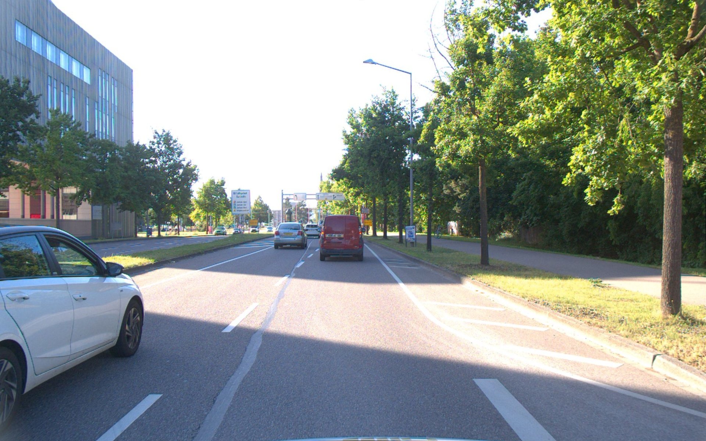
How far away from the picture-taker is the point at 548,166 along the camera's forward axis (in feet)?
89.6

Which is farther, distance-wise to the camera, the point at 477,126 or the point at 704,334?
the point at 477,126

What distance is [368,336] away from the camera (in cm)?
811

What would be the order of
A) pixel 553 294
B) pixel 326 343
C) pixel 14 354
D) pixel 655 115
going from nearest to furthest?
pixel 14 354
pixel 326 343
pixel 655 115
pixel 553 294

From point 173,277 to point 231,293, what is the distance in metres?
4.14

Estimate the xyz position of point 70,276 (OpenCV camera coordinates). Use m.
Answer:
(-2.59, 0.51, 5.34)

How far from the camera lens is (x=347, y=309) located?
418 inches

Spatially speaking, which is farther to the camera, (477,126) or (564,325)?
(477,126)

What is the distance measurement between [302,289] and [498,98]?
718 cm

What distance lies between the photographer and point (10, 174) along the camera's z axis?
39.8m

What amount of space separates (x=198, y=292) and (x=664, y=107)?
374 inches

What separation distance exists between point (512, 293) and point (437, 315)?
2552 millimetres

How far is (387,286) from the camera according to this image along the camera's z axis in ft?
47.6

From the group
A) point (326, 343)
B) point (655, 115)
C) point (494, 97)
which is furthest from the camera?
point (494, 97)

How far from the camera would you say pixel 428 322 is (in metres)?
9.20

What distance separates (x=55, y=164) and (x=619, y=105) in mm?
47579

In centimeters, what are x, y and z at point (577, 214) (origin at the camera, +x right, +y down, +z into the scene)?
(1085, -13, 2945)

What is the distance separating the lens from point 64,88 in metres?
64.4

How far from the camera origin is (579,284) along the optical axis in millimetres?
14037

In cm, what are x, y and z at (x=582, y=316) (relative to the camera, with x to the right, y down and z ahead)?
(338, 144, 896)

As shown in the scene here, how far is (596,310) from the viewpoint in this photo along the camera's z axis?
9.57m

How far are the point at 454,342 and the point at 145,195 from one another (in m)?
64.0

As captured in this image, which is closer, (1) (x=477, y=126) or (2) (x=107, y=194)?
(1) (x=477, y=126)
